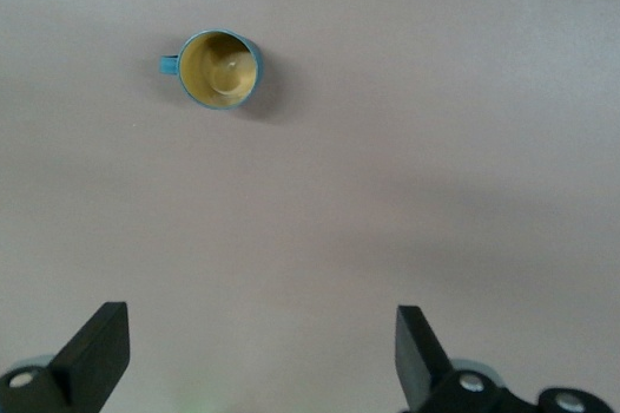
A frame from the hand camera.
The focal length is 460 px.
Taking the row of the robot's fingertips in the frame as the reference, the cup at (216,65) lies above it.
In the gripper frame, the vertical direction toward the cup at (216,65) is up.
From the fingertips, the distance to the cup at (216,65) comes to 0.427 meters.
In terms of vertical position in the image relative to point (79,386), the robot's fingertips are further up.
